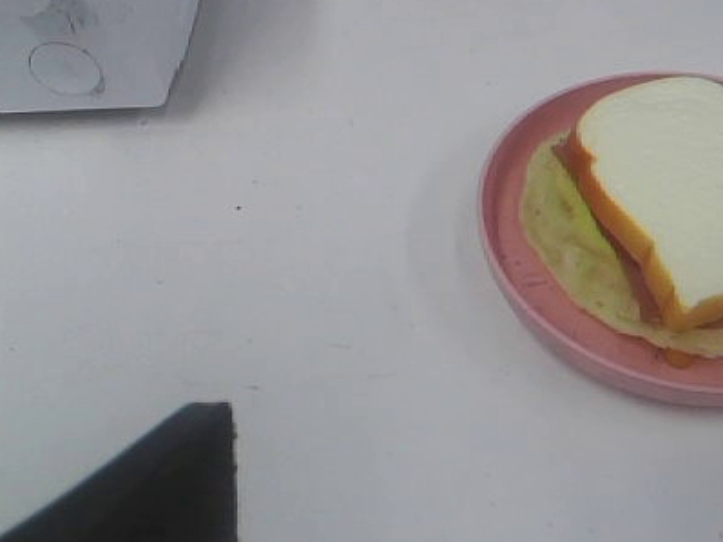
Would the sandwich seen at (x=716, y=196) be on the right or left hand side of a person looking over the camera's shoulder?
Right

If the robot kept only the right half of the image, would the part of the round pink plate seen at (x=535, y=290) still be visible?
Yes

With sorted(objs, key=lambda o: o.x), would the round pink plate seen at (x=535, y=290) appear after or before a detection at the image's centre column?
After

